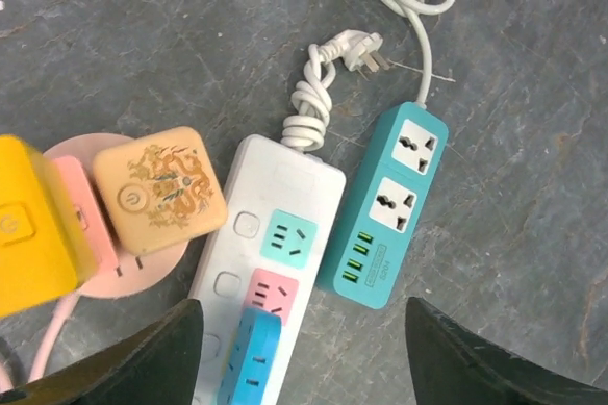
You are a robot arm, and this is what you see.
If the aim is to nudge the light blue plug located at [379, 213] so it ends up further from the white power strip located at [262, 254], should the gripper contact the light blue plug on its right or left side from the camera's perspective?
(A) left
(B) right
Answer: A
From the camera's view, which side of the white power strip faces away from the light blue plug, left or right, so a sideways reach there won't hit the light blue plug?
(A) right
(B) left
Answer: B
